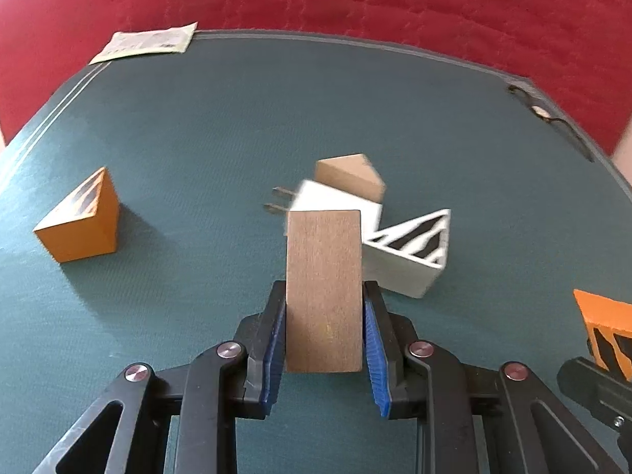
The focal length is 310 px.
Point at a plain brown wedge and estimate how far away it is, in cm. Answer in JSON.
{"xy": [348, 176], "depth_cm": 16.9}
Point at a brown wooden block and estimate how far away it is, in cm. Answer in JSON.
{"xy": [325, 288], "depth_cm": 10.7}
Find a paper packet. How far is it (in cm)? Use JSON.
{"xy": [146, 43], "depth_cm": 34.5}
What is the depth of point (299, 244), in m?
0.112
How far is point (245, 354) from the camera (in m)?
0.077
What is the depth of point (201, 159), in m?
0.203
